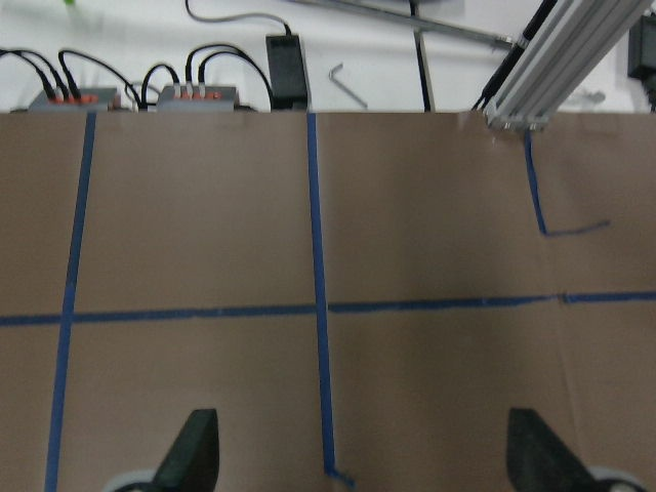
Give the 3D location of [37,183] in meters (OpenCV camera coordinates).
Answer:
(-0.326, -0.071, 0.527)

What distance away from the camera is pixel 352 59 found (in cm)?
74.2

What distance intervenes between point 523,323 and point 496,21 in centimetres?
61.0

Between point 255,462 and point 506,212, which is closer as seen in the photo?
point 255,462

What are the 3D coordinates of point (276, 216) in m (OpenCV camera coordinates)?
(-0.061, -0.035, 0.537)

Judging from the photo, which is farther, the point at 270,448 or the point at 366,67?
the point at 366,67

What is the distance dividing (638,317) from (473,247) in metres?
0.20

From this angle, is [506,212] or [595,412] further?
[506,212]

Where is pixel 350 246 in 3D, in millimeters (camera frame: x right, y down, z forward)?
(22, -2, 529)

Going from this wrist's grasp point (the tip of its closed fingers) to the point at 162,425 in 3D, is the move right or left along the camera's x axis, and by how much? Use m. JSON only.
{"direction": "left", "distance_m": 0.165}

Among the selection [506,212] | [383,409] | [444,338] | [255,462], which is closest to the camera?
[255,462]

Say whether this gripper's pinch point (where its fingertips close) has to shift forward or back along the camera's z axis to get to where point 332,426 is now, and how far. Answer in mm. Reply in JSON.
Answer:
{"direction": "forward", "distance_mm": 283}

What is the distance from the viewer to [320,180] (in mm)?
564

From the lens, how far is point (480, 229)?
0.55 m

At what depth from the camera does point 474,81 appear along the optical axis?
2.534 feet

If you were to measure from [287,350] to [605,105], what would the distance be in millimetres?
674

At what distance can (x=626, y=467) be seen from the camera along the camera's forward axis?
454 millimetres

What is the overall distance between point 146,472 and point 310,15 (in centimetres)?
68.9

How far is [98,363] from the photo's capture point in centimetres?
44.8

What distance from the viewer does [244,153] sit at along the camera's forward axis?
0.57 metres

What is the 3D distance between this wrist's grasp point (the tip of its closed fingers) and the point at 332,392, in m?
0.31

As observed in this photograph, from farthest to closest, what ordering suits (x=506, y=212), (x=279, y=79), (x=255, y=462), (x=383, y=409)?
(x=279, y=79)
(x=506, y=212)
(x=383, y=409)
(x=255, y=462)

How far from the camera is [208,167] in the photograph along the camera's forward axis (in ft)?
1.84

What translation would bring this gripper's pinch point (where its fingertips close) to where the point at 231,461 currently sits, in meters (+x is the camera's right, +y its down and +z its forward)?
(-0.101, 0.133, 0.263)

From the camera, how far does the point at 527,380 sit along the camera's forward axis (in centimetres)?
48.1

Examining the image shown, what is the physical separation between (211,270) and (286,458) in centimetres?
20.1

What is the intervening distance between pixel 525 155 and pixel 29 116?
2.006ft
